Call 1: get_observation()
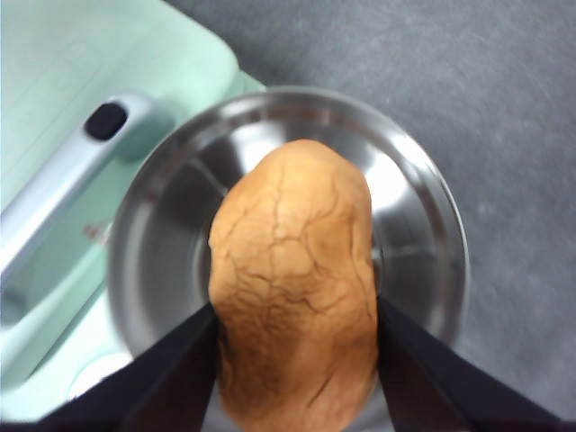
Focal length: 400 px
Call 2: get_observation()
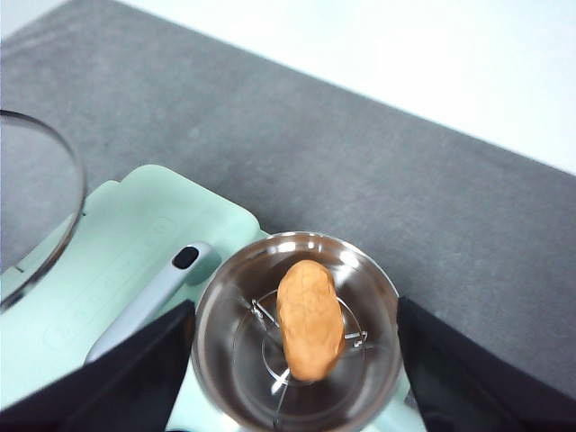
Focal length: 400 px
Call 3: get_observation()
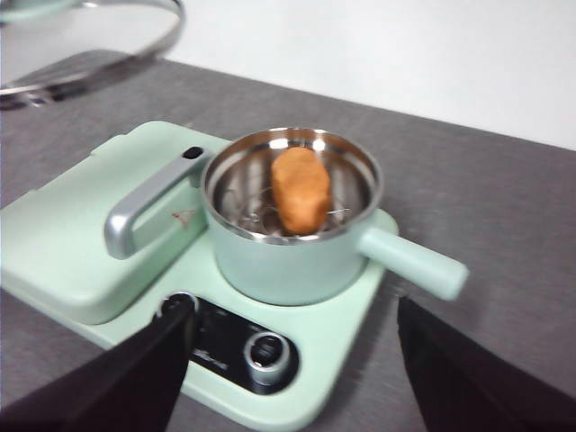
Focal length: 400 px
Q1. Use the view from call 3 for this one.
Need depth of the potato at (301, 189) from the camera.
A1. 0.346 meters

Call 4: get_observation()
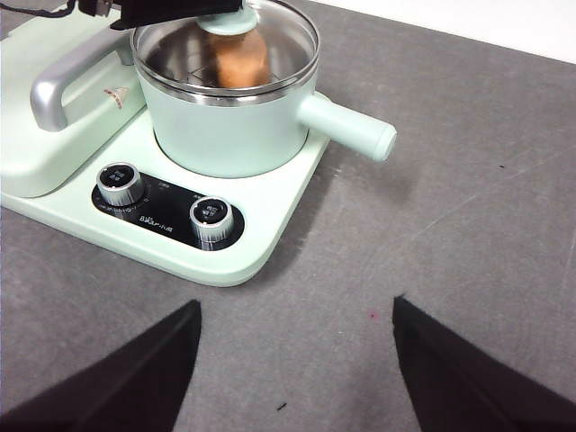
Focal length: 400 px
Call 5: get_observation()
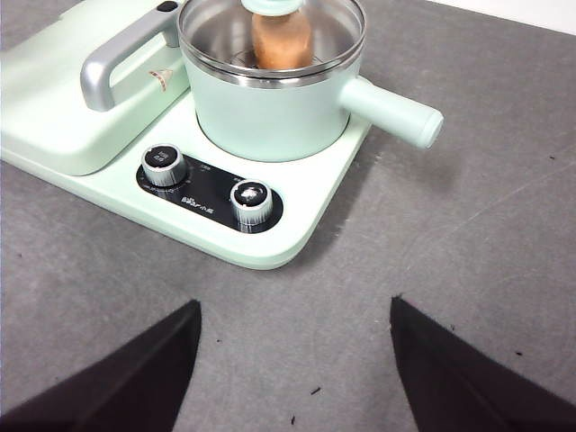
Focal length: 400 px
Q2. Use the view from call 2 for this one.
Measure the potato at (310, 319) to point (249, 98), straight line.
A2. 0.439 meters

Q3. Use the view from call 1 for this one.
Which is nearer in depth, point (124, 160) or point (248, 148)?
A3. point (248, 148)

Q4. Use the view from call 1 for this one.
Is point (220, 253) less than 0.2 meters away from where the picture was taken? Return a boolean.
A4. true

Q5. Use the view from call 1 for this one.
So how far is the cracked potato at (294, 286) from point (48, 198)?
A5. 0.150 meters

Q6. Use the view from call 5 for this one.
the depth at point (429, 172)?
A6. 0.439 meters

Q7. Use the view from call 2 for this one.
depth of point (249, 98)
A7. 0.640 meters

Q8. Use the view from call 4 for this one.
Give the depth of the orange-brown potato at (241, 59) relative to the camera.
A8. 0.340 meters

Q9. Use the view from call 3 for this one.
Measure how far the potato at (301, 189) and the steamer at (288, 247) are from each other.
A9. 0.066 meters

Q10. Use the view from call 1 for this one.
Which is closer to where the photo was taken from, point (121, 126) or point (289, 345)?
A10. point (289, 345)

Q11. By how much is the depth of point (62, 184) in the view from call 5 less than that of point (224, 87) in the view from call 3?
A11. 0.425 meters

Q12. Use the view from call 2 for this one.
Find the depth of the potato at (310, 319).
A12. 0.295 meters

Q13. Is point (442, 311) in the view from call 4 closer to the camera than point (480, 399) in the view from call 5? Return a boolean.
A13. false

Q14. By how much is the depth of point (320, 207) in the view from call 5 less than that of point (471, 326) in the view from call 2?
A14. 0.094 meters

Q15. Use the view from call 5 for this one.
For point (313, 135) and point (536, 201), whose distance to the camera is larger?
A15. point (536, 201)

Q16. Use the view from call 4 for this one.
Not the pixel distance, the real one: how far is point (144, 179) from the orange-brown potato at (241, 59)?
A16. 0.133 meters

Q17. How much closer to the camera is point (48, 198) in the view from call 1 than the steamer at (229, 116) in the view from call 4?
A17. 0.117 meters

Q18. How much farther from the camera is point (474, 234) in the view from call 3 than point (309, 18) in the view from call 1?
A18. 0.139 meters

